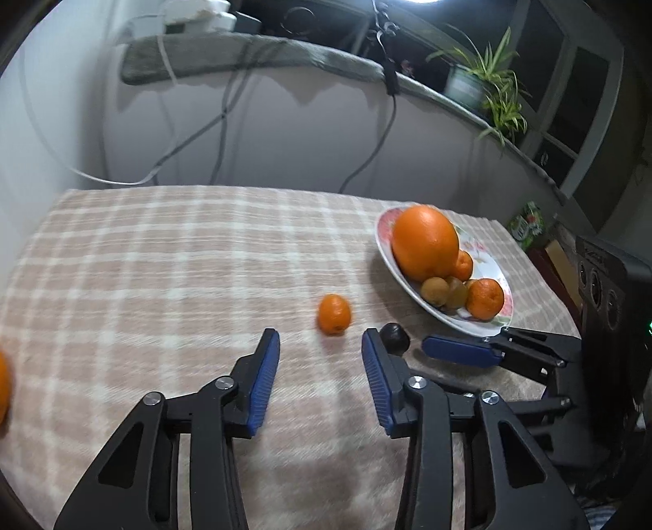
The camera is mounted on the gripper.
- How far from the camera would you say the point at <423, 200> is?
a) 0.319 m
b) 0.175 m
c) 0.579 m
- c
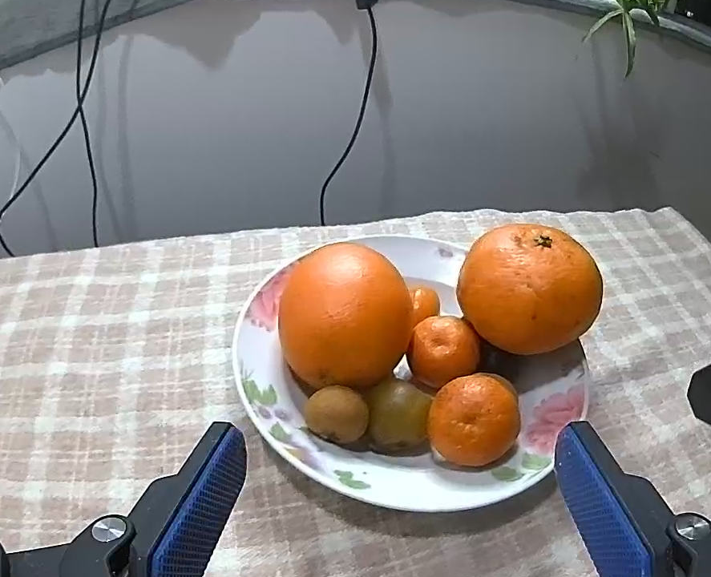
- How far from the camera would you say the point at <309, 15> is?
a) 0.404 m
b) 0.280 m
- a
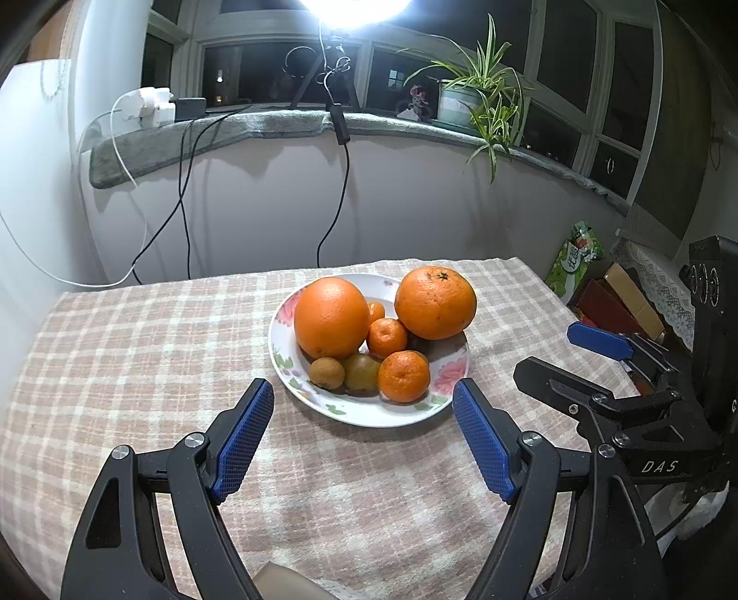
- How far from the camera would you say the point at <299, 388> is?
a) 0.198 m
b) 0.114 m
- a
